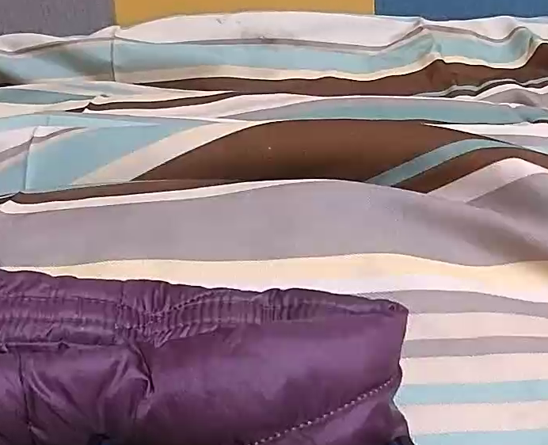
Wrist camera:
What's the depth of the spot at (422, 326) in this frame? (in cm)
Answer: 14.5
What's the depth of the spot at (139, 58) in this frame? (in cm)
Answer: 57.6
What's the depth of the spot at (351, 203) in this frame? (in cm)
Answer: 18.9
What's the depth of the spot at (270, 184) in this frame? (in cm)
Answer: 20.5
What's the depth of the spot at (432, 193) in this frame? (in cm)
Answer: 19.1
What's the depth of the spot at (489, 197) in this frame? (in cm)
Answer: 18.0
